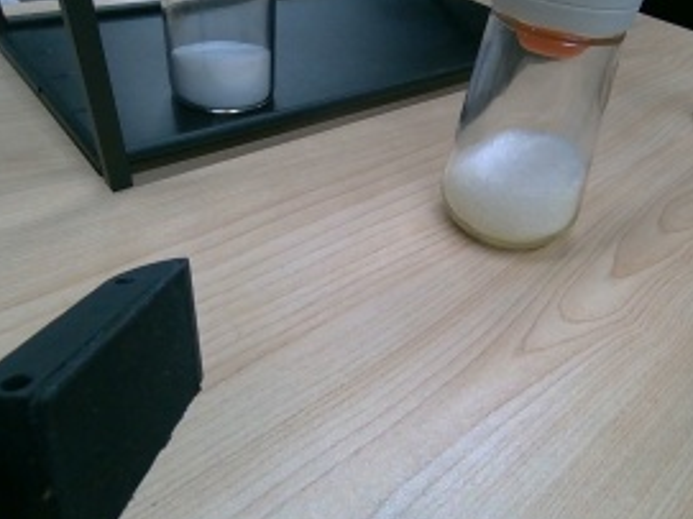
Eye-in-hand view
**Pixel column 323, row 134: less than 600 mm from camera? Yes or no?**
yes

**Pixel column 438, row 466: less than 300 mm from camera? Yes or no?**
yes

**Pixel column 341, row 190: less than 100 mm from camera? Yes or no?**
no

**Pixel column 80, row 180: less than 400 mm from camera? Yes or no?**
yes

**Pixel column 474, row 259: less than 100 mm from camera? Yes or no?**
no

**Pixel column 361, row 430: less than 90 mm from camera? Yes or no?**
no

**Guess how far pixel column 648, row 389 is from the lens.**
210 mm

